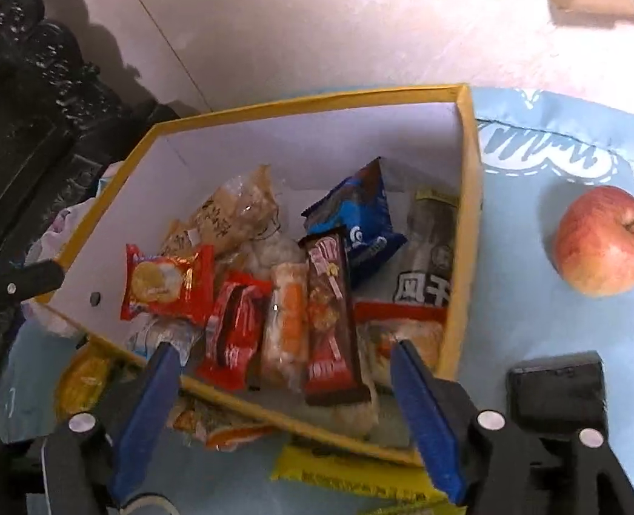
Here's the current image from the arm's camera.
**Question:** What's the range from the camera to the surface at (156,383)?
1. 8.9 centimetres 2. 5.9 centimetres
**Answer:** 1.

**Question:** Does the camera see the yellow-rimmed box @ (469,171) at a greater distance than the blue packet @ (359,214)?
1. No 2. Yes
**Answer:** 1.

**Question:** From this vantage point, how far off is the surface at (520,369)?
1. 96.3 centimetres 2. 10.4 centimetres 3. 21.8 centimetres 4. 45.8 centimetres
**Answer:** 3.

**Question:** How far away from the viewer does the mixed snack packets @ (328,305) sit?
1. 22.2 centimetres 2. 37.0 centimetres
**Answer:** 1.

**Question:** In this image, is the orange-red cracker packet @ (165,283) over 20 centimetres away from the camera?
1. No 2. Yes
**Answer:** 2.

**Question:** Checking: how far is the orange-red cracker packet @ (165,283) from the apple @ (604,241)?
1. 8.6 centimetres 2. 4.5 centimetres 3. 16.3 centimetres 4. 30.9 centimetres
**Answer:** 4.

